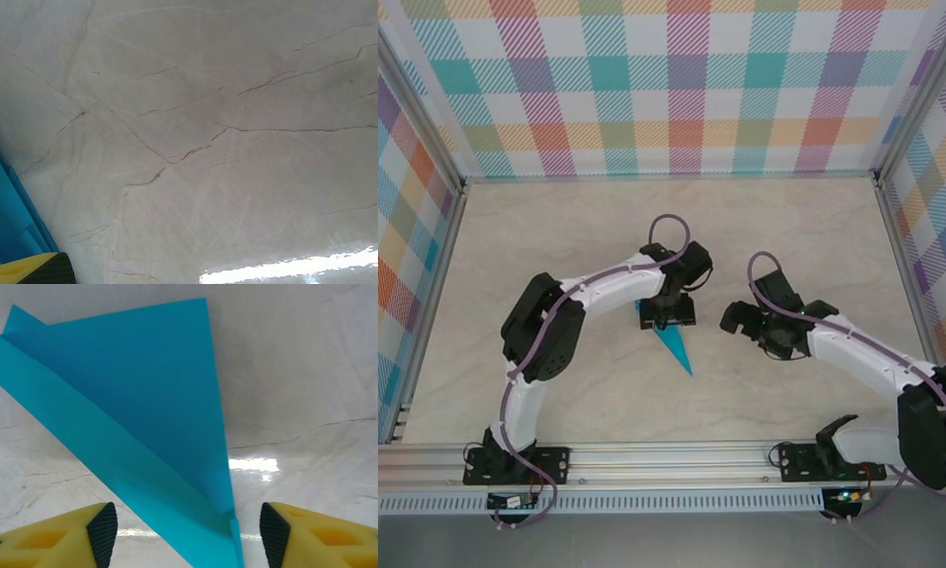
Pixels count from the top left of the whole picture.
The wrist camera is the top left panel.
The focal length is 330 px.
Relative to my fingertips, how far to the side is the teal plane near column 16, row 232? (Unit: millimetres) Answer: Left by 127mm
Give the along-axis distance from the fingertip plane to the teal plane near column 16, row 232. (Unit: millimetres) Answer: About 80mm
